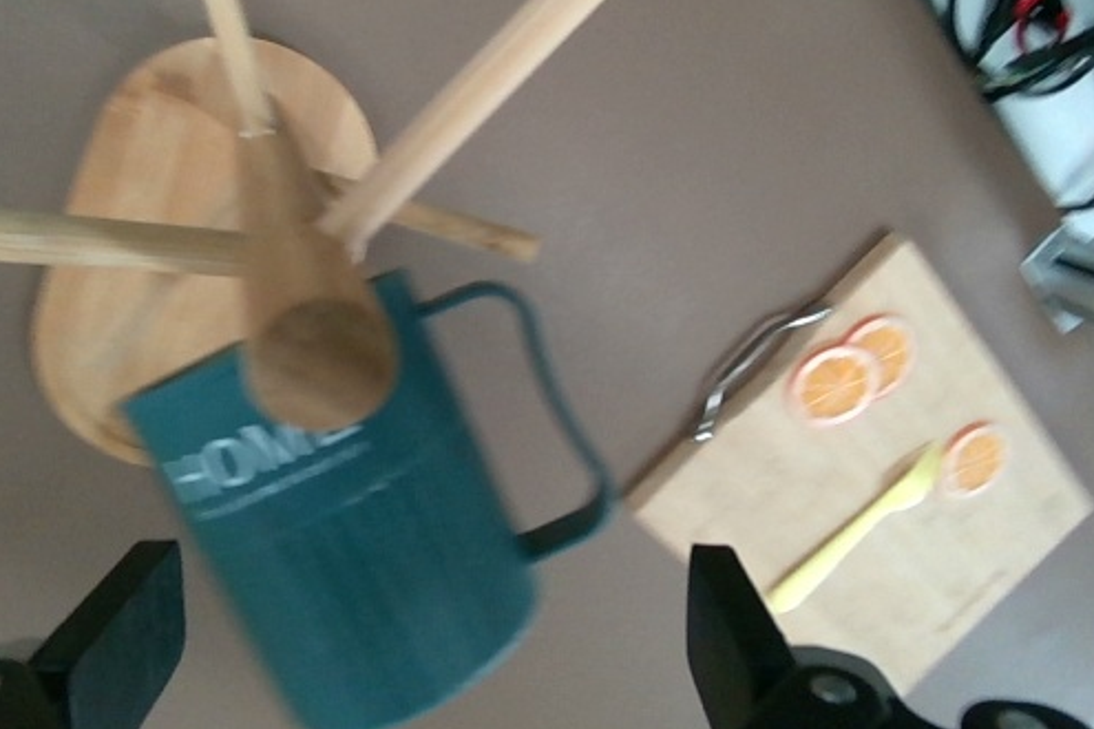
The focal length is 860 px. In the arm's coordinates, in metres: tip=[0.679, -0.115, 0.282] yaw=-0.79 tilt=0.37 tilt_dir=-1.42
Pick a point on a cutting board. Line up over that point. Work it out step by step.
Cutting board: at (774, 482)
Where the gripper would land: (400, 507)
Gap right in the image ≈ 0.288 m
Gap up in the image ≈ -0.190 m, ignoring height (the point only appears above the landing spot because of the viewpoint)
Image right, in the arm's axes = (cos(yaw), sin(yaw)) = (cos(-0.79), sin(-0.79)) = (0.704, -0.710)
Image up, in the arm's axes = (-sin(yaw), cos(yaw)) = (0.710, 0.704)
Move = gap right · image right + gap up · image up = 0.288 · (0.704, -0.710) + (-0.190) · (0.710, 0.704) = (0.068, -0.338) m
Goal = tip + move = (0.679, -0.115) + (0.068, -0.338) = (0.747, -0.453) m
Length of the move = √(0.068² + (-0.338)²) = 0.345 m
Lined up before the move (within 0.02 m)? 0.345 ≥ 0.02, so no
